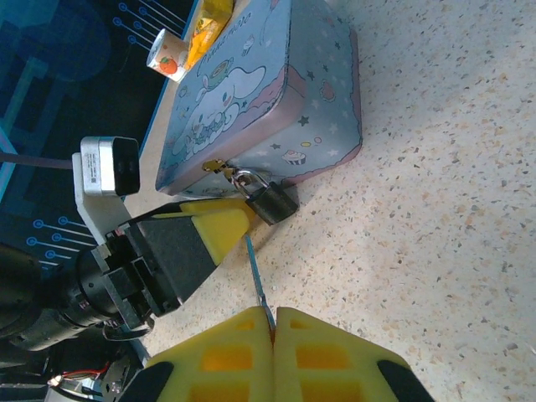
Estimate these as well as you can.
length (the dark padlock at <270, 203>) - 0.05 metres.
